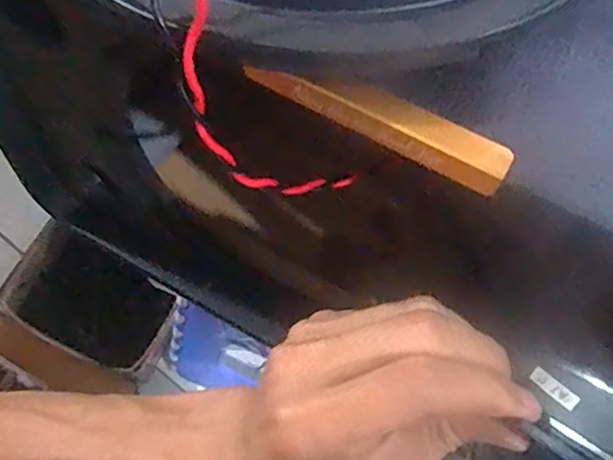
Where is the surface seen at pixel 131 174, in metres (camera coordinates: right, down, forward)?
(-0.115, -0.036, 0.402)

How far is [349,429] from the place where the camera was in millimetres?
197

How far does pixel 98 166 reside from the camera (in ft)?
1.270

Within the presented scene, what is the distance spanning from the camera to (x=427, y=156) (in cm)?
17.5

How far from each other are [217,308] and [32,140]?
0.158 meters

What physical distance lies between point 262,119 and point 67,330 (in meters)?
0.442

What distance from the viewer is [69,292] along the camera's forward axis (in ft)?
2.310

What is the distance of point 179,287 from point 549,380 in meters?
0.268

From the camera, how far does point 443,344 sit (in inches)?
7.91

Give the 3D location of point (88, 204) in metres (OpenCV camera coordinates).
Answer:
(-0.144, -0.017, 0.406)

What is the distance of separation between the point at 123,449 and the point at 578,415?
7.55 inches

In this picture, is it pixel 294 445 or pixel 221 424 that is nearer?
pixel 294 445

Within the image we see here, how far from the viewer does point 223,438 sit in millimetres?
266

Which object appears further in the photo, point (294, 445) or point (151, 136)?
point (151, 136)

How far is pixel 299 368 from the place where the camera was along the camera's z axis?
0.698 feet

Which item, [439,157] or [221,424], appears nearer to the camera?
[439,157]

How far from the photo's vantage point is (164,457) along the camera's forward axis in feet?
0.890

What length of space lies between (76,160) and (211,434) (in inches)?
7.80

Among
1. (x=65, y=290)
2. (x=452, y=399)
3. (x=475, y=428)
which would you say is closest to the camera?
(x=452, y=399)

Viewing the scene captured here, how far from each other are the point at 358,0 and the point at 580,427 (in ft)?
0.493

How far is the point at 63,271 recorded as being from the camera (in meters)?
0.705

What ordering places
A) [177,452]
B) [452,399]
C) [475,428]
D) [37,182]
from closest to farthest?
[452,399]
[475,428]
[177,452]
[37,182]

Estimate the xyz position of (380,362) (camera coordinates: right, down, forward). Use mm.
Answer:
(24, 43, 201)
